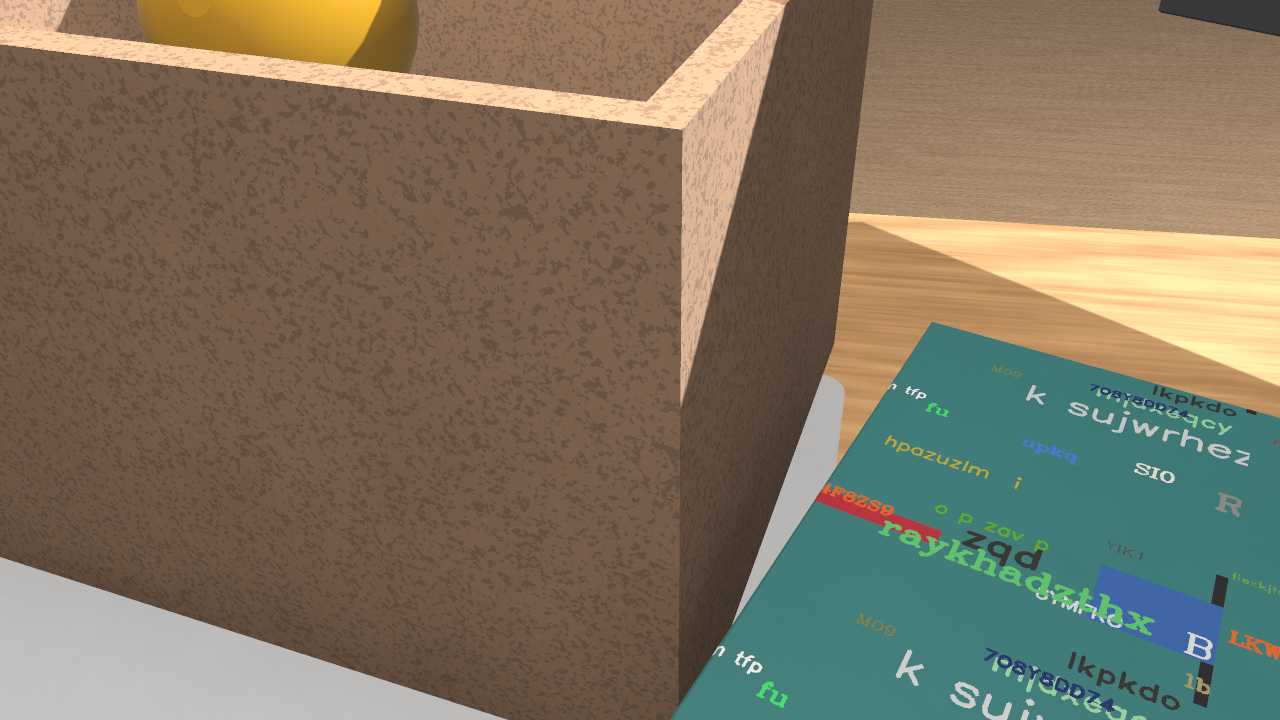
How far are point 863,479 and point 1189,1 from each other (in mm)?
283

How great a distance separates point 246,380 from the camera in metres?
0.223

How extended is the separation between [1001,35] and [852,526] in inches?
112.69

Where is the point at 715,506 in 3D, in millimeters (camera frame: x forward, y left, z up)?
(232, -17, -34)

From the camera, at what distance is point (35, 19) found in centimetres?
36.5

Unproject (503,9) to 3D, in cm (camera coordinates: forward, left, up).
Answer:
(36.2, 4.9, 12.6)

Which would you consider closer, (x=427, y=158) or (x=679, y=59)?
(x=427, y=158)

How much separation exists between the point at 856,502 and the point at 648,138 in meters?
0.132

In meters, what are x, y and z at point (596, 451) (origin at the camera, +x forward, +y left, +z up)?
(0.197, 0.009, -0.018)

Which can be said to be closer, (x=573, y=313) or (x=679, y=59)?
(x=573, y=313)

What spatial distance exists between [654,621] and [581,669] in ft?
0.102

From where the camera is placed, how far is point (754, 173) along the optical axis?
8.07 inches

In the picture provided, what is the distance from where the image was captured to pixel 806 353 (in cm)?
33.1

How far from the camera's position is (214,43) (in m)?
0.263

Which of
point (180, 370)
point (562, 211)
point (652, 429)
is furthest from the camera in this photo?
point (180, 370)

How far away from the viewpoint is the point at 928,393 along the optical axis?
289 mm

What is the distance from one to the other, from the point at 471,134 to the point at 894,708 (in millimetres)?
140

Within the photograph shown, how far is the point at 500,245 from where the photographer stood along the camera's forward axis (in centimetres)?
17.6

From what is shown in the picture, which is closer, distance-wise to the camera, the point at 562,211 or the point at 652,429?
the point at 562,211

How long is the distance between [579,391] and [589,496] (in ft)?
0.088

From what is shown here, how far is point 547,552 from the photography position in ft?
0.720

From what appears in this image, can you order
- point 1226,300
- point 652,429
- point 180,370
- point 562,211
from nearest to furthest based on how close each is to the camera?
point 562,211 → point 652,429 → point 180,370 → point 1226,300

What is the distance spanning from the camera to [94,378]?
0.796 ft
